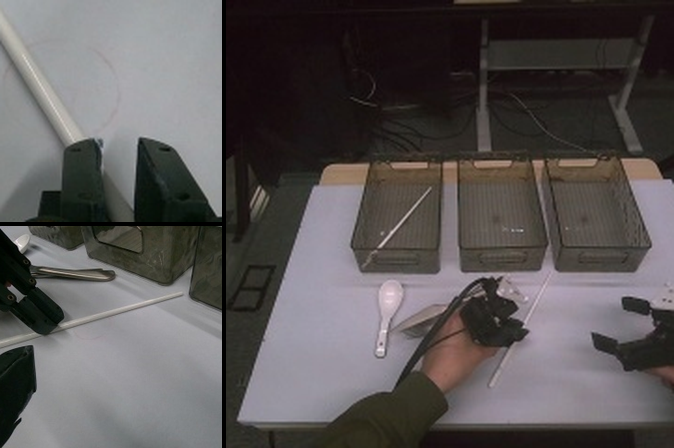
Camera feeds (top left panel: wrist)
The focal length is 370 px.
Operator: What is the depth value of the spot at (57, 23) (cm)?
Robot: about 13.8 cm
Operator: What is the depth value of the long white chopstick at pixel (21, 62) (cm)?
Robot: about 12.8 cm
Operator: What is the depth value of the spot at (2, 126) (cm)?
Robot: about 11.6 cm
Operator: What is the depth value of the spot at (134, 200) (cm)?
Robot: about 9.4 cm
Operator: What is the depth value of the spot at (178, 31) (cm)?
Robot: about 14.7 cm
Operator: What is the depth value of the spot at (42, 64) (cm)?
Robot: about 12.9 cm
